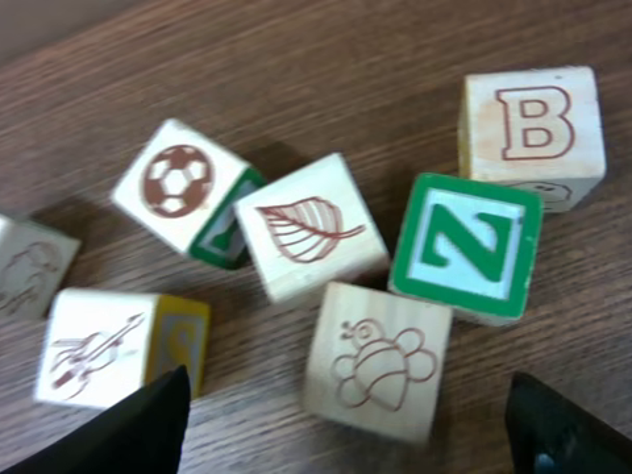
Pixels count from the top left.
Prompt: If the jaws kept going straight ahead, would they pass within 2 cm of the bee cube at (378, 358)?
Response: yes

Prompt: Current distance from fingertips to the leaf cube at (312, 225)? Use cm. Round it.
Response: ~4 cm

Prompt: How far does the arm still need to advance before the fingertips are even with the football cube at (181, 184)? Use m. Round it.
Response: ~0.05 m

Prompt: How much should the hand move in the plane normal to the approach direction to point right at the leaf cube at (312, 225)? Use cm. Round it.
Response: 1 cm left and 3 cm up

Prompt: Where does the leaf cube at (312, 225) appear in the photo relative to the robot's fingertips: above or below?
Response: above

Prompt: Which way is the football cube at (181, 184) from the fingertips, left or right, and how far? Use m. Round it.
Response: 0.05 m left

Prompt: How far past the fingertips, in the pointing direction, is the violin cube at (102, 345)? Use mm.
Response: ~19 mm

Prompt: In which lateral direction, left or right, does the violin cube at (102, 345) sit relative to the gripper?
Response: left

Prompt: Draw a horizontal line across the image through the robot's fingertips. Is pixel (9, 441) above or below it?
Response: below

